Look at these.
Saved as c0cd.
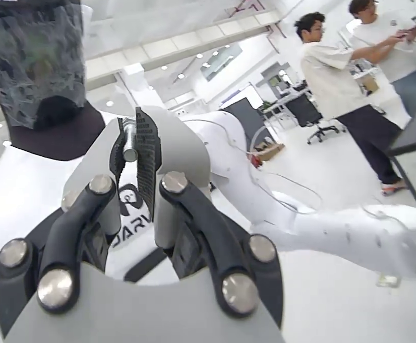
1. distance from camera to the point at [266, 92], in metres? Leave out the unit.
6.02
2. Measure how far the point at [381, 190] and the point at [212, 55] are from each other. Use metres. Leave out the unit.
5.12
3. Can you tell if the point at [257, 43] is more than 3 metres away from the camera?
yes
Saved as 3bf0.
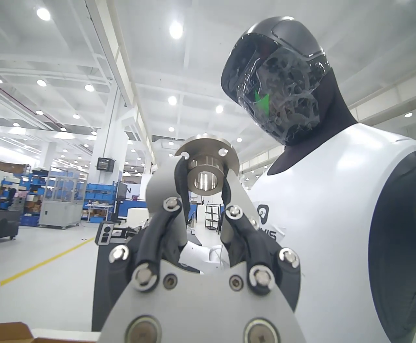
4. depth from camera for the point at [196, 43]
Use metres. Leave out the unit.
3.26
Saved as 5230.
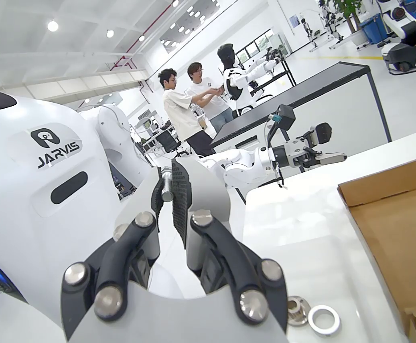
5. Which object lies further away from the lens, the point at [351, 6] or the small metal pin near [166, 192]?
point at [351, 6]
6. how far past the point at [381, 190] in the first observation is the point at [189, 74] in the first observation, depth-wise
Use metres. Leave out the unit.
3.90
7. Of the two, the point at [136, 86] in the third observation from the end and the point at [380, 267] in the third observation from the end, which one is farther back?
point at [136, 86] in the third observation from the end
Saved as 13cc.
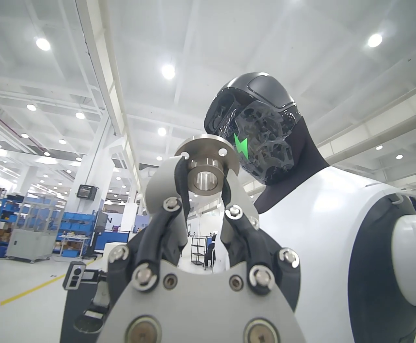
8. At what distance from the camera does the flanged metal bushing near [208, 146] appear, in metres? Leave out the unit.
0.12
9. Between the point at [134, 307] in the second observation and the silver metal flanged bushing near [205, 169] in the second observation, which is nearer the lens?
point at [134, 307] in the second observation
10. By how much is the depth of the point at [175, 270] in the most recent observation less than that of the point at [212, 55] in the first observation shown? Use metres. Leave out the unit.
6.25
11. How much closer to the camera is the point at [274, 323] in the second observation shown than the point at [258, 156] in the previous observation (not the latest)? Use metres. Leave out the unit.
0.48
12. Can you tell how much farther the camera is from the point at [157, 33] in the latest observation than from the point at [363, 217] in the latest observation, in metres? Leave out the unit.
3.08
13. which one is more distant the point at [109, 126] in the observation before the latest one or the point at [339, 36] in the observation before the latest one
point at [339, 36] in the observation before the latest one
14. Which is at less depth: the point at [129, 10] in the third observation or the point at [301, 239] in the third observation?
point at [301, 239] in the third observation
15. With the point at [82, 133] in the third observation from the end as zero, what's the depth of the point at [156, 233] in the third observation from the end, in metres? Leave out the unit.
-6.03
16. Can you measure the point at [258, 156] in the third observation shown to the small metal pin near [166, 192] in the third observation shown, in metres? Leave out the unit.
0.44
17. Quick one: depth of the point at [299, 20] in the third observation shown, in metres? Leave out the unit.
5.28
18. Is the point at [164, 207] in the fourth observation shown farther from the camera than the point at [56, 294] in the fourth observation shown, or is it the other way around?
point at [56, 294] in the fourth observation shown
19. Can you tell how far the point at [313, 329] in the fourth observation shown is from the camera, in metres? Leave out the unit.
0.14
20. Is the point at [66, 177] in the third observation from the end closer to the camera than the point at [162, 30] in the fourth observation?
no
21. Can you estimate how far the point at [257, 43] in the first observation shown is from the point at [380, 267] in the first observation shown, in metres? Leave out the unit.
6.70
